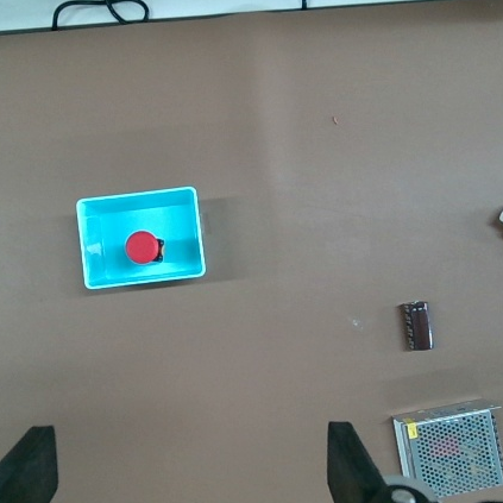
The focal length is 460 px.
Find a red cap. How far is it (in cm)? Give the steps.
Location: (142, 246)
Edges: (125, 247), (159, 247)
Apparent size = 159 - 125 = 34 px
Real size ≈ 4.0 cm
Depth = focal length × real size / apparent size = 460 × 4.0 / 34 = 54.1 cm
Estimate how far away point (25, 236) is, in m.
0.616
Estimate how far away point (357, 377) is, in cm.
61.5
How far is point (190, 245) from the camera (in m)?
0.618
